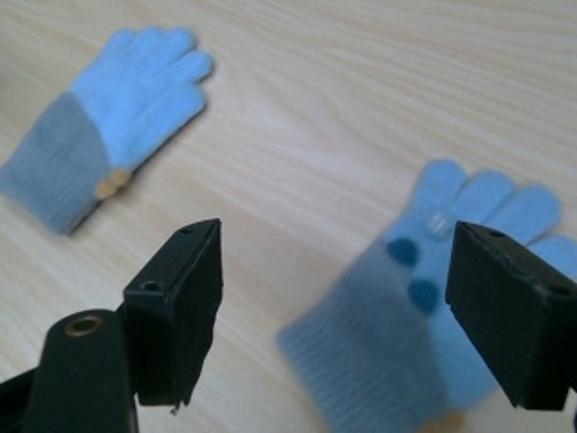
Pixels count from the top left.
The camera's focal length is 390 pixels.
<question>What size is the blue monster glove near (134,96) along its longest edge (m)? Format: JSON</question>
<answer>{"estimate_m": 0.132}</answer>
